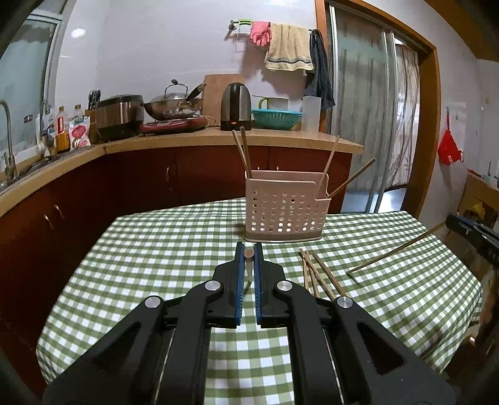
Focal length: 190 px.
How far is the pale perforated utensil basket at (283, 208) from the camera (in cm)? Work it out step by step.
Actual size ≈ 15.5 cm
Opposite edges: (287, 241), (288, 171)
Apparent size = √((288 - 287)² + (241 - 171)²) = 70 px
Depth = focal length · actual size / apparent size = 190 · 15.5 / 70 = 42.1 cm
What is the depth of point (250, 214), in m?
0.39
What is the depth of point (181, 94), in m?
0.75
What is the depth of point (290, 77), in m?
1.05
